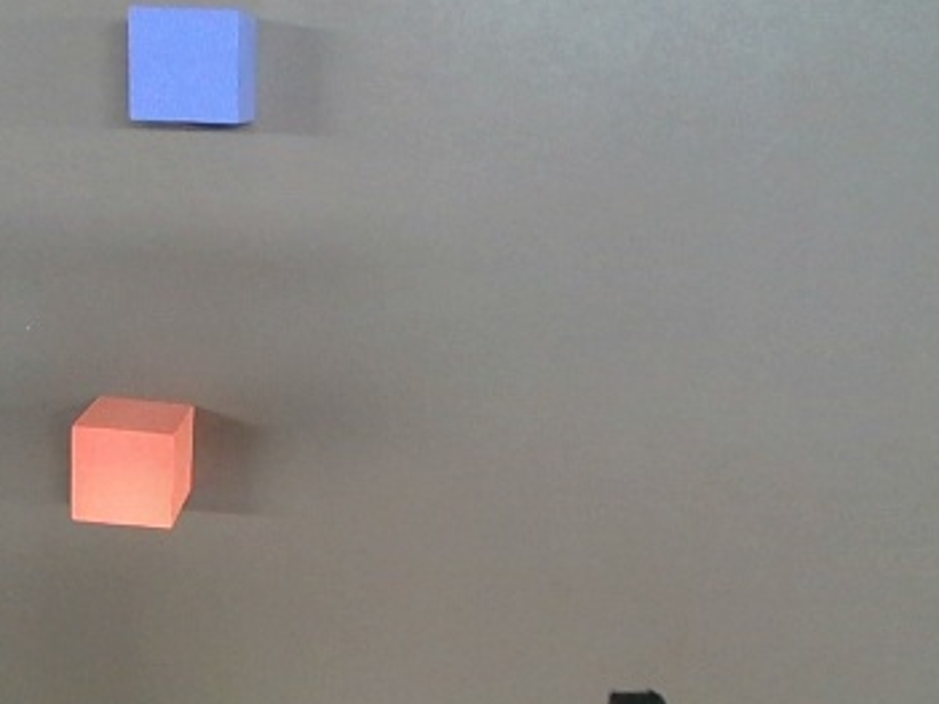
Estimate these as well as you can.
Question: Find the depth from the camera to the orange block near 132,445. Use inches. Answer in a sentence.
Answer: The camera sees the orange block near 132,445 at a depth of 24.3 in.

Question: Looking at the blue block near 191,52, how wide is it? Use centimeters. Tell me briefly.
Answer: Width-wise, the blue block near 191,52 comes in at 6.6 cm.

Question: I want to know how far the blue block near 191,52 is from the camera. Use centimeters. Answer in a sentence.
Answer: Relative to the camera, the blue block near 191,52 sits at a depth of 55.7 cm.

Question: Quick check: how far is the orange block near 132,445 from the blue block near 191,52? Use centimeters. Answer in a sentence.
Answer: The blue block near 191,52 lies at a distance from the orange block near 132,445 of about 23.0 cm.

